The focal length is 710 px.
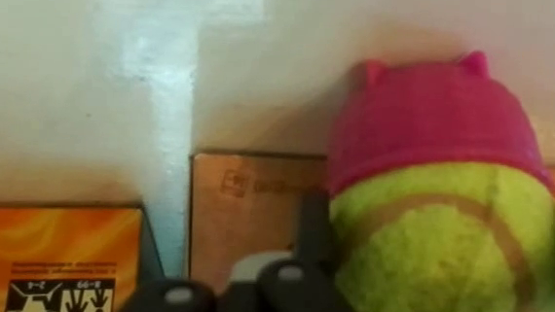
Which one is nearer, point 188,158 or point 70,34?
point 70,34

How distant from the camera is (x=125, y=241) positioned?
0.25 metres

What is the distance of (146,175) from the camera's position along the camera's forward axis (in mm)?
238

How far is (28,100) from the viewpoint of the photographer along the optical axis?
196 mm

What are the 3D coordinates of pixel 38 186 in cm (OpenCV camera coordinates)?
(-7.9, 1.0, 24.3)

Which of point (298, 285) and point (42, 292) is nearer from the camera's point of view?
point (298, 285)

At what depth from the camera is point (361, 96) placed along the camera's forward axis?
0.18 meters

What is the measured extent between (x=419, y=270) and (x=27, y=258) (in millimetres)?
147

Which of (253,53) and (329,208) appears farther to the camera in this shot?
(253,53)

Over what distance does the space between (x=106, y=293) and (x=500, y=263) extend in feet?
0.46

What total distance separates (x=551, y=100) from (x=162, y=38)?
0.366 feet

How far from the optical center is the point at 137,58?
179mm

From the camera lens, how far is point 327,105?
0.660 feet

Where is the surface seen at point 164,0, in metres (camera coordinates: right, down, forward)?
(-0.025, -0.035, 0.160)

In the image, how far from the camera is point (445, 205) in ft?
0.50

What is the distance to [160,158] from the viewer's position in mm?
228

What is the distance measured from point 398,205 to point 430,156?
0.01m

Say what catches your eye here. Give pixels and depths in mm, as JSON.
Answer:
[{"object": "small pink cup", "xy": [431, 115], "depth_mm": 166}, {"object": "white countertop", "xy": [18, 71], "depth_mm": 184}, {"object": "tennis ball", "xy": [446, 274], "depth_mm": 149}]
